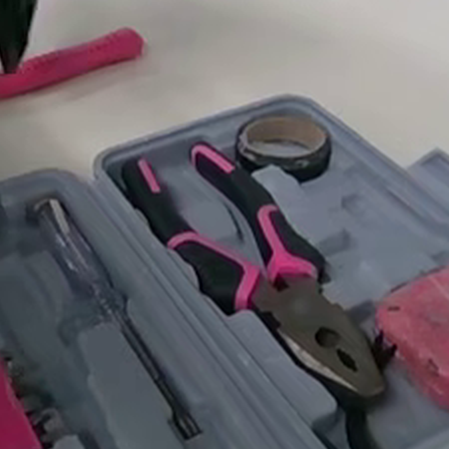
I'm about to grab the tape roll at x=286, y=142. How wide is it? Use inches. about 1.7 inches
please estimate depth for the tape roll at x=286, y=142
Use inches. about 14.3 inches
